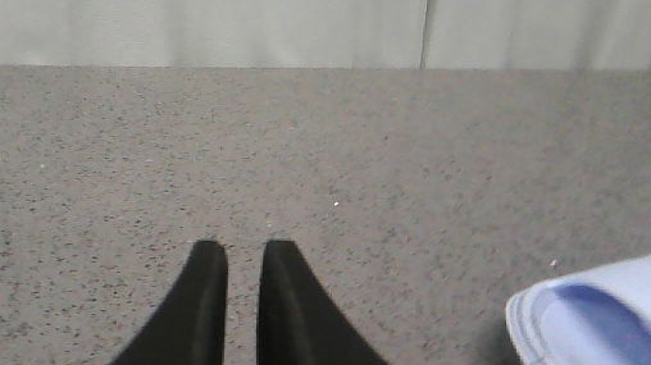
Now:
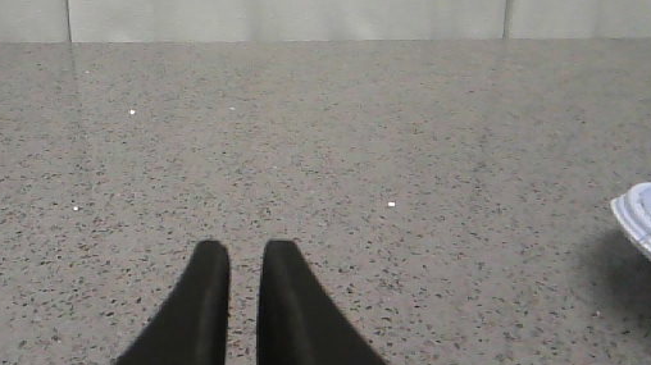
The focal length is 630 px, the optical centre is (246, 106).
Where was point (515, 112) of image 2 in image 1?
[426, 163]
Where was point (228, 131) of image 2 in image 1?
[143, 188]
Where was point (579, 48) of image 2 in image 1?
[490, 81]
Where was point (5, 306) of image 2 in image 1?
out of view
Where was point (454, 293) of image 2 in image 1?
out of view
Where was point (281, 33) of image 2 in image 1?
[204, 56]
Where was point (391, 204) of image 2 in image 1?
hidden
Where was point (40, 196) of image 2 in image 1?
out of view
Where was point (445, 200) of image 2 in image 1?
[354, 279]
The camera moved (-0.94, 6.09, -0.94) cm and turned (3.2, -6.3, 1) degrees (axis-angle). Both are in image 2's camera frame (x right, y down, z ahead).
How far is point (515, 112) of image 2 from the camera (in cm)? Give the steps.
Match in image 1: (426, 163)
Lens distortion: small
Corrected for the turn = (426, 163) rotated by (-3.2, 6.3, -1) degrees = (507, 198)
Disparity in y = 198 - 112 = 86 px
Pixels from centre = 198 - 106 = 92 px
Depth = (focal length * move down - pixels from centre * move ahead) / disparity = (630 * 6.09 - 92 * (-0.94)) / 86 = (3836.7 - (-86.48)) / 86 = 3923.18 / 86 = 45.6 cm
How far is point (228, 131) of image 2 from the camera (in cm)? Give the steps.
Match in image 1: (143, 188)
Lens distortion: small
Corrected for the turn = (143, 188) rotated by (-3.2, 6.3, -1) degrees = (214, 224)
Disparity in y = 224 - 131 = 93 px
Pixels from centre = 224 - 106 = 118 px
Depth = (focal length * move down - pixels from centre * move ahead) / disparity = (630 * 6.09 - 118 * (-0.94)) / 93 = (3836.7 - (-110.92)) / 93 = 3947.62 / 93 = 42.4 cm
